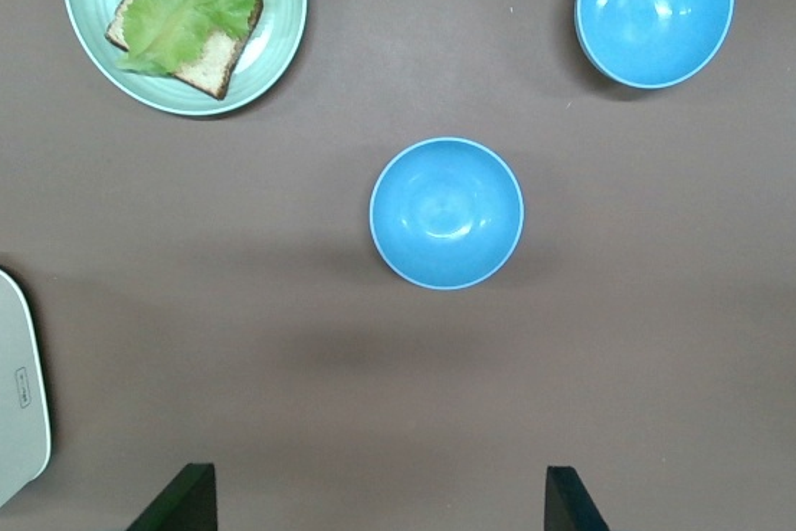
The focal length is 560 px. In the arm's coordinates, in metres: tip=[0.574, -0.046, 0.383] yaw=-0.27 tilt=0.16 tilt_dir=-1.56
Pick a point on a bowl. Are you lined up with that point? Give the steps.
Bowl: at (448, 199)
Spot straight below the gripper: (389, 242)
Error right in the picture ≈ 0.057 m
Error up in the picture ≈ 0.035 m
Picture right, in the arm's axes = (cos(yaw), sin(yaw)) = (cos(-0.27), sin(-0.27)) = (0.964, -0.267)
Picture up, in the arm's axes = (-sin(yaw), cos(yaw)) = (0.267, 0.964)
Move = error right * picture right + error up * picture up = 0.057 * (0.964, -0.267) + 0.035 * (0.267, 0.964) = (0.064, 0.019) m
Target = tip + move = (0.574, -0.046) + (0.064, 0.019) = (0.638, -0.027) m
Distance to move = sqrt(0.064^2 + 0.019^2) = 0.067 m
Lined up (within 0.02 m)? 0.067 >= 0.02, so no
